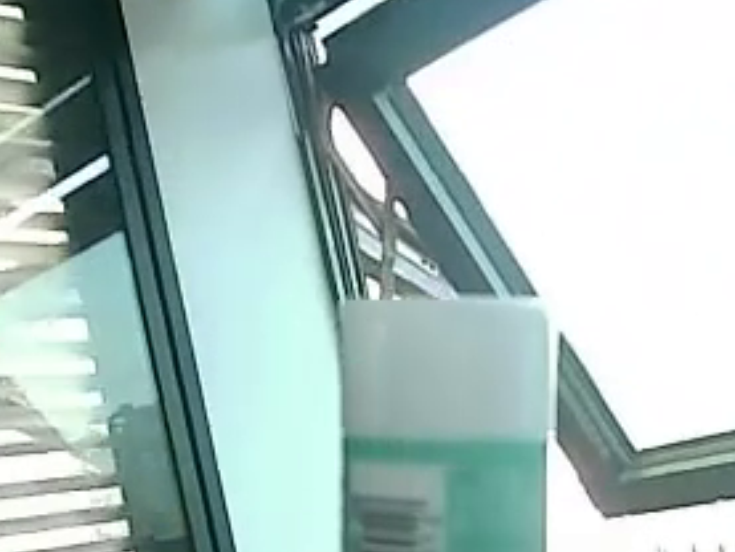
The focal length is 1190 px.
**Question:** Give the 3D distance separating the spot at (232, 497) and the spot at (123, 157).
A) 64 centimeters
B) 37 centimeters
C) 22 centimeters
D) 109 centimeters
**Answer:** C

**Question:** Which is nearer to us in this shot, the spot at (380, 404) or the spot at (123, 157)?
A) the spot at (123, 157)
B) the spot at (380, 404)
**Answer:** B

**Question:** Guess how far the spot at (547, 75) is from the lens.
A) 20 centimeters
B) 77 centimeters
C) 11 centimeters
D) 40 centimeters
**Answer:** B

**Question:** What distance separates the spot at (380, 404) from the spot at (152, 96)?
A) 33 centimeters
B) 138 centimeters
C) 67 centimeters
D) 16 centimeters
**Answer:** C

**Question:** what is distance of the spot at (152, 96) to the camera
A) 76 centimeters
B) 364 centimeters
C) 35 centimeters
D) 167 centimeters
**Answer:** A

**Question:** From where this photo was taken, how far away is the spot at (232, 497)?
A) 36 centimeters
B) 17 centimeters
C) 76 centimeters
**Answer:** C

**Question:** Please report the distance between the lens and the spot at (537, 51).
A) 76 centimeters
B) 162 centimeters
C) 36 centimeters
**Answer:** A

